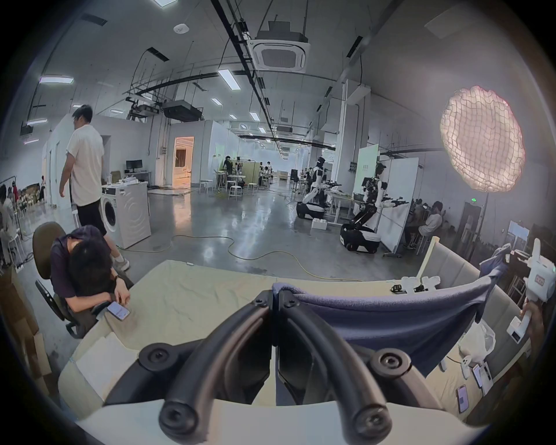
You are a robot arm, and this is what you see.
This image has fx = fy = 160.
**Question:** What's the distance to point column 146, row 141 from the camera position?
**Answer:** 476 cm

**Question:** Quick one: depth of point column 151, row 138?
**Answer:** 479 cm

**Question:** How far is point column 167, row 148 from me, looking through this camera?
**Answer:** 557 cm

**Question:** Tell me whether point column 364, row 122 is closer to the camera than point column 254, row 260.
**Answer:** no

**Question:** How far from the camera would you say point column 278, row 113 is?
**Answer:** 670 cm

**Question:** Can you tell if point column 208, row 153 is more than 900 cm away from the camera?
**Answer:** no

